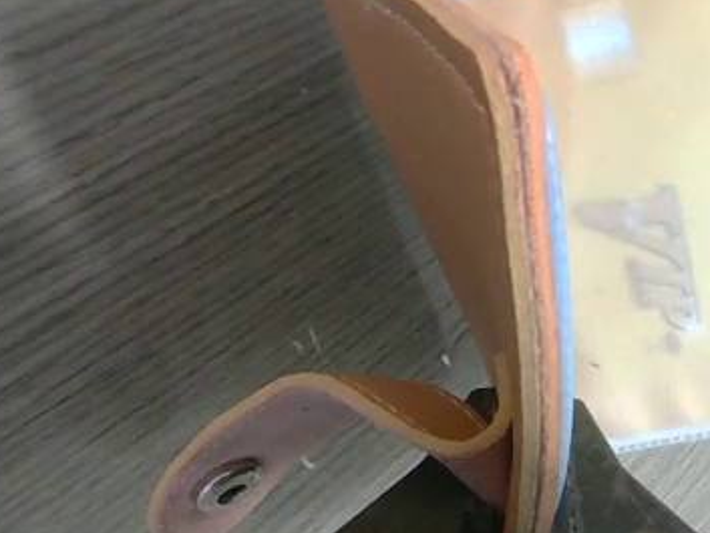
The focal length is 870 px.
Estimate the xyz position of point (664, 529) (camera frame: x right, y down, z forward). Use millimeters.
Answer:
(30, 26, 80)

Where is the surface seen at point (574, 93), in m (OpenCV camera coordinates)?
(0.033, -0.026, 0.127)

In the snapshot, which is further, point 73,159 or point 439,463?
point 73,159

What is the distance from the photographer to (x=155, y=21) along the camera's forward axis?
13.0 centimetres

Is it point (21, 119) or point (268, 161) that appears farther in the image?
point (268, 161)

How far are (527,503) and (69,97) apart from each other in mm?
82

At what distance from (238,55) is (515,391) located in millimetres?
73

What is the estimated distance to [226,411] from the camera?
0.147 m

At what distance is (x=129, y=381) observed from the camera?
0.137 metres

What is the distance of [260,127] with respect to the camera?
14.2cm

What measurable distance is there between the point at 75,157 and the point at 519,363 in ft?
0.231

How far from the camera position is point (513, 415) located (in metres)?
0.090

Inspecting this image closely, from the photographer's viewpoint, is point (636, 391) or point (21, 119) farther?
point (636, 391)

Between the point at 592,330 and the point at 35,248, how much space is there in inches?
3.30

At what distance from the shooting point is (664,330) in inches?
5.49

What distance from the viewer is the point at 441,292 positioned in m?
0.170

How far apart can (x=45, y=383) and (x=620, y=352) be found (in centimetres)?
8.8

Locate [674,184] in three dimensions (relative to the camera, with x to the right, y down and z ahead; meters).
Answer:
(0.050, -0.013, 0.129)

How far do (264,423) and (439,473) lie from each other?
0.157 ft

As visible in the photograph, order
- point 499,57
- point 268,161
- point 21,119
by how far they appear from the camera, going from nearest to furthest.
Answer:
point 499,57, point 21,119, point 268,161

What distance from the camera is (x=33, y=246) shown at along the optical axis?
0.126m

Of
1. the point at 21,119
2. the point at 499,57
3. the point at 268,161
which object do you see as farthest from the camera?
the point at 268,161

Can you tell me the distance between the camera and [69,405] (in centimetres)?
13.2
